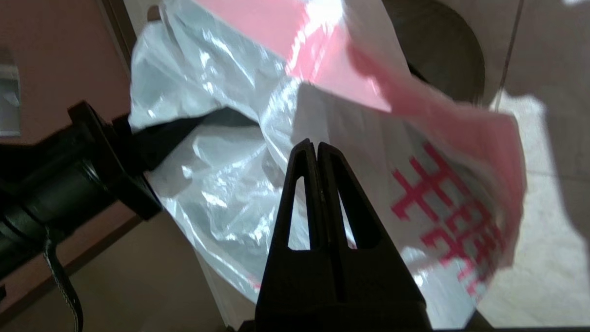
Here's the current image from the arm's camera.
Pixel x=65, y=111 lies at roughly 20.1 inches from the camera.
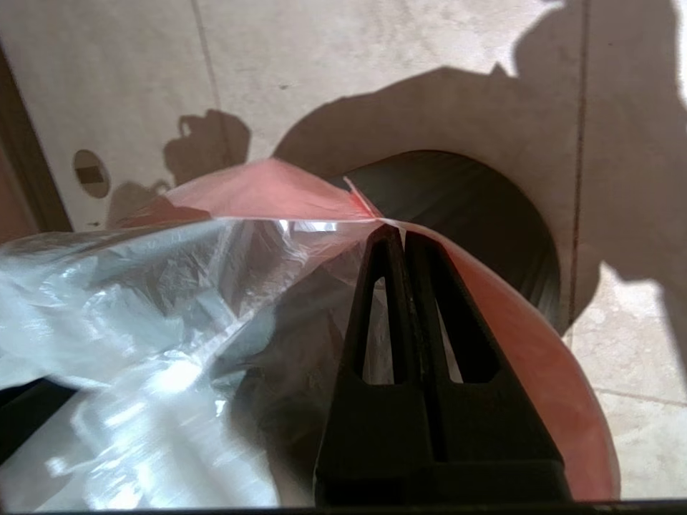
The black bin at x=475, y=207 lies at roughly 12.4 inches from the camera.
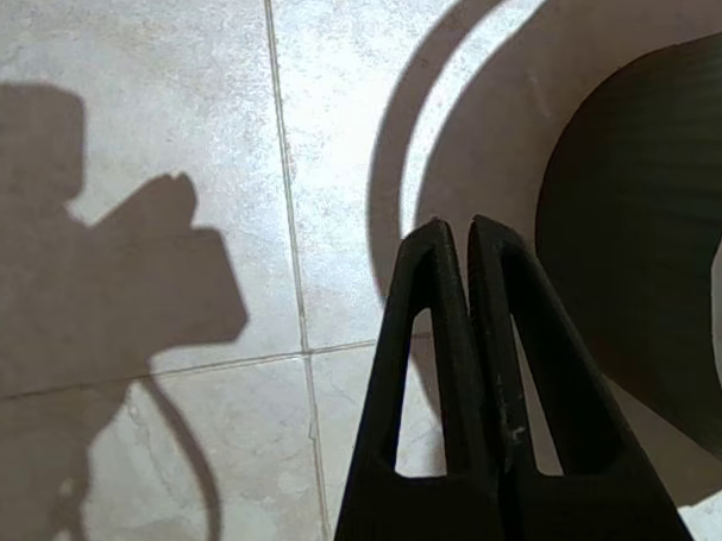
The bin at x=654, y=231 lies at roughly 11.6 inches from the camera.
